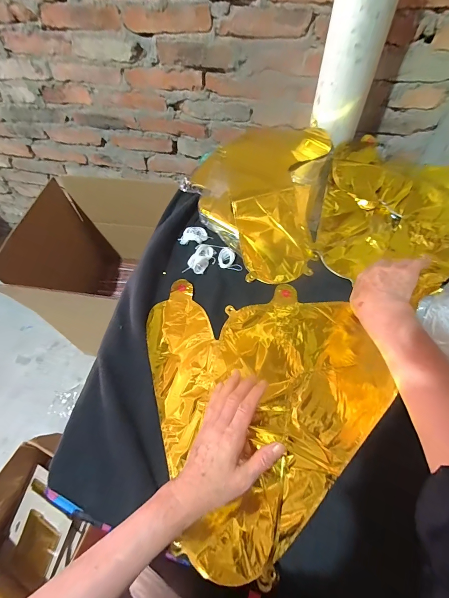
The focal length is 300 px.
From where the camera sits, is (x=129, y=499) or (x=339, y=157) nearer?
(x=129, y=499)

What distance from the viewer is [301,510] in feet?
1.213

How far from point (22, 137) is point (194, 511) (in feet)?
4.048

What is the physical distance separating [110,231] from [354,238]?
93.8cm

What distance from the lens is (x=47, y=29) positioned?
0.744 meters

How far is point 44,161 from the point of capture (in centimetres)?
112.5

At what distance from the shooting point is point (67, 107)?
0.915m

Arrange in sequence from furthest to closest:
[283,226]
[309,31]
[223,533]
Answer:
1. [309,31]
2. [283,226]
3. [223,533]

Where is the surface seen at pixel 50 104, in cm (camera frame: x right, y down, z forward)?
(-53.4, -59.8, 91.3)

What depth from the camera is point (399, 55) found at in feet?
2.081

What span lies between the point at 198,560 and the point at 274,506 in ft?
0.348

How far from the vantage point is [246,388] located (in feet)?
1.337

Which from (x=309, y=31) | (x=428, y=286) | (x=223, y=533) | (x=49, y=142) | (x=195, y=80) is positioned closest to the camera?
(x=223, y=533)

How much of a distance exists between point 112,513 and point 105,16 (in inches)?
39.41

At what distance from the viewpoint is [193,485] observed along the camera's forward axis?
0.344 meters

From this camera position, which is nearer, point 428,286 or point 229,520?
point 229,520

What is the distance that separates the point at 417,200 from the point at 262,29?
50.2 cm

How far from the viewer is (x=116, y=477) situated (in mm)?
400

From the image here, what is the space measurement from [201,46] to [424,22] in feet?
1.535

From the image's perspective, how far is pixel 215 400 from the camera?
0.422 meters

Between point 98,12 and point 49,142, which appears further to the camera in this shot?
point 49,142

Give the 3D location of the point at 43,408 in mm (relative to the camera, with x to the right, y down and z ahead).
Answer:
(-668, 406, 1097)

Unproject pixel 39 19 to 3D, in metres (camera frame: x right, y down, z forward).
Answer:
(-0.452, -0.684, 0.726)
